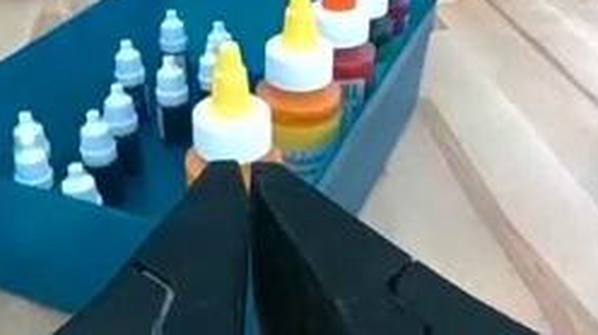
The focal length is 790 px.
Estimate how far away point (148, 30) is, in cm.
46.3
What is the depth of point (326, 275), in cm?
7.3
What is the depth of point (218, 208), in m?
0.089
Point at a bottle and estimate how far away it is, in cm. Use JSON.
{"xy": [232, 119], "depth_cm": 25.8}
